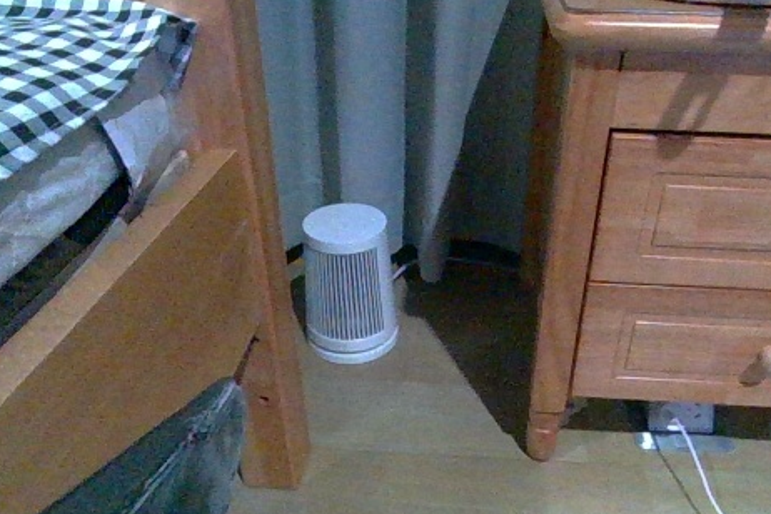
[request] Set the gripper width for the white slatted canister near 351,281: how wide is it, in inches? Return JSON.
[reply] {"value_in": 4.5}
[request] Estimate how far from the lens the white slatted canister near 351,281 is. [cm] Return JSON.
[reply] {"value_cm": 85.4}
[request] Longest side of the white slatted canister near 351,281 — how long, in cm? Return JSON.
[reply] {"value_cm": 21.5}
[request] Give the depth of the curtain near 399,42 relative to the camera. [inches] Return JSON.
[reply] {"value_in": 32.4}
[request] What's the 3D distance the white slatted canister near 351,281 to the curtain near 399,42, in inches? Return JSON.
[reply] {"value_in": 12.0}
